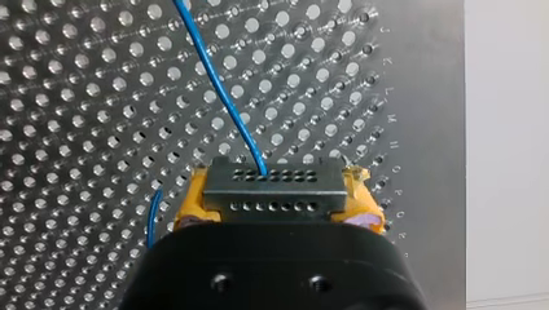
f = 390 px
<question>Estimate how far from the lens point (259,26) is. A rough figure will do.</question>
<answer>It's 28 cm away.</answer>
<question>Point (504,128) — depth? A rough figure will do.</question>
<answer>I'd say 34 cm.</answer>
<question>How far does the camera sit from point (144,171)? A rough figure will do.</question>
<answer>That's 30 cm.</answer>
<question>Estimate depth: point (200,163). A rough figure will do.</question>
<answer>Its depth is about 30 cm.</answer>
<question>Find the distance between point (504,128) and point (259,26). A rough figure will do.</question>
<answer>Estimated: 23 cm.</answer>
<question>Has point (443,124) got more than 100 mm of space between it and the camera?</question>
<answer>Yep</answer>
